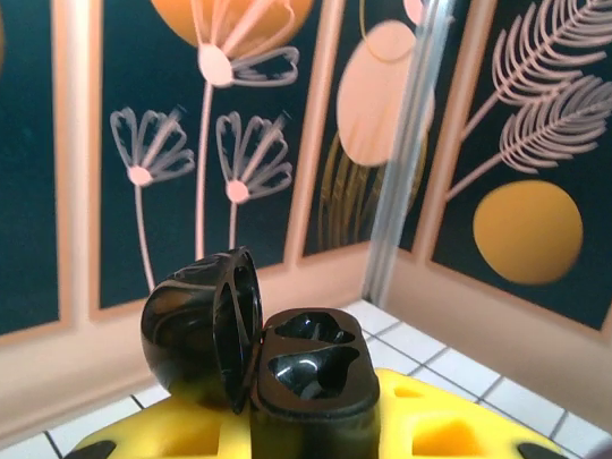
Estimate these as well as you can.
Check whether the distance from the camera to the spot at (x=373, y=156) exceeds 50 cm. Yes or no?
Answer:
Yes.
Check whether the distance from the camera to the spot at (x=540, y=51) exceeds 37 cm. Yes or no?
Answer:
Yes.
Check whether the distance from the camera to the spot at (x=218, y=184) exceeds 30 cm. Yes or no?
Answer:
Yes.
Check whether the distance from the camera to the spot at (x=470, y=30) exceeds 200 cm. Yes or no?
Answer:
No.
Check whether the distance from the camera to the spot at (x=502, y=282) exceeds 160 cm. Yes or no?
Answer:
No.
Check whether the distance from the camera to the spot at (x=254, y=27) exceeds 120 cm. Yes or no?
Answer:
No.
